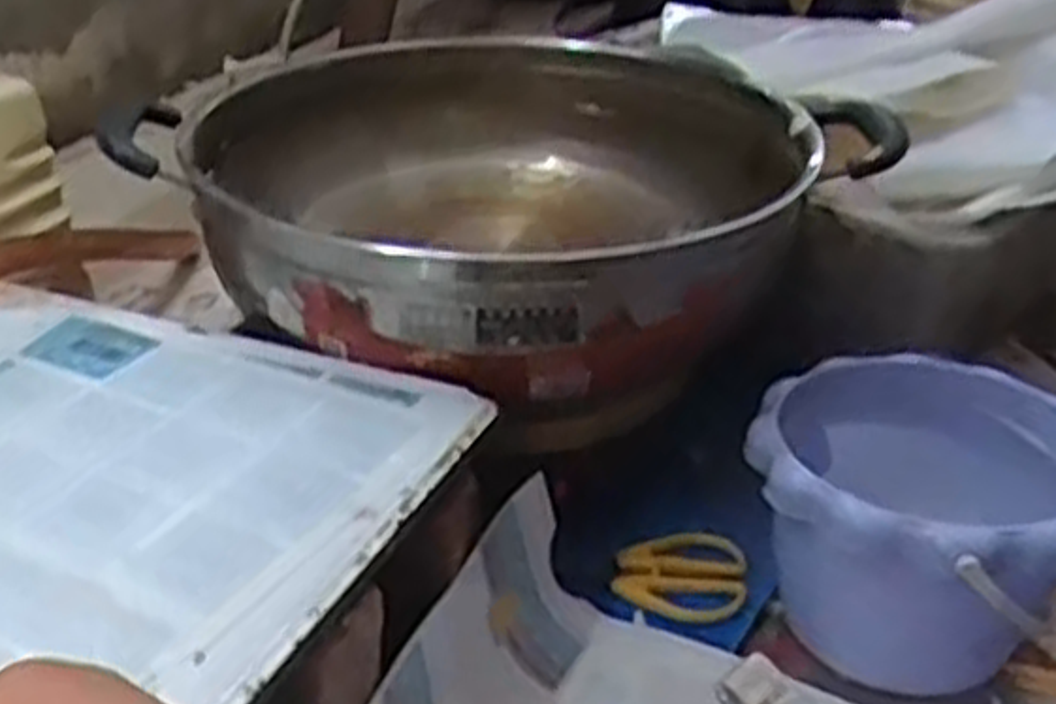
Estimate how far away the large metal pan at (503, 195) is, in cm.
73.0
